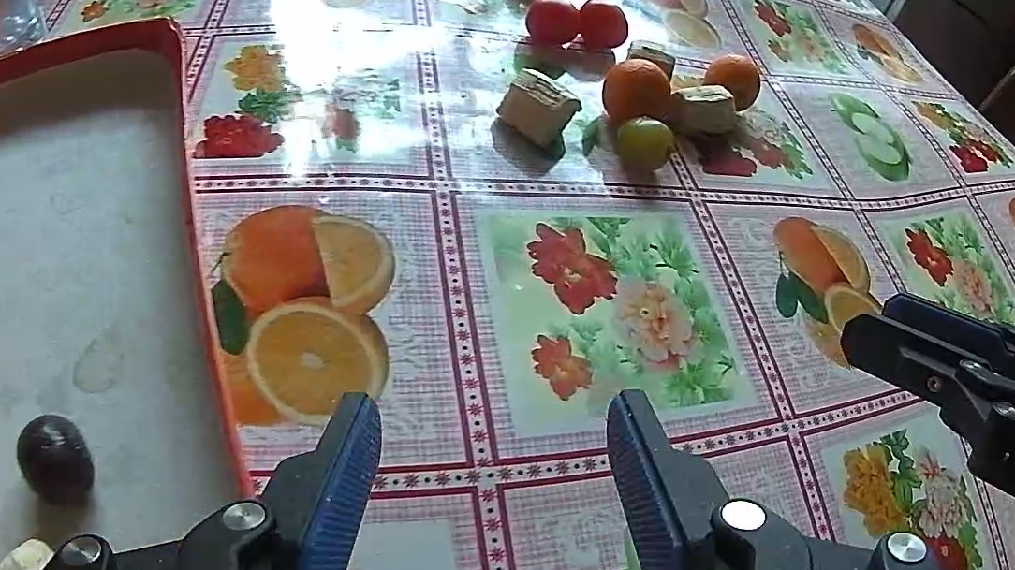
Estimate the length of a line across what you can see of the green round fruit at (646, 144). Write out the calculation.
Real size ≈ 2.8 cm
Opposite edges: (615, 144), (674, 144)
Size in the image = 674 - 615 = 59 px
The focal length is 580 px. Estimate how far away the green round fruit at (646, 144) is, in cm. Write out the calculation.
Depth = focal length · real size / size in the image = 580 · 2.8 / 59 = 27.5 cm
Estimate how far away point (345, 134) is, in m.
0.248
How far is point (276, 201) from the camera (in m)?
0.219
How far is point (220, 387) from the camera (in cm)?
14.6
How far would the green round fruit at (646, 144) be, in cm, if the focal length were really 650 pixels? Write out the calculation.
Depth = focal length · real size / size in the image = 650 · 2.8 / 59 = 30.8 cm
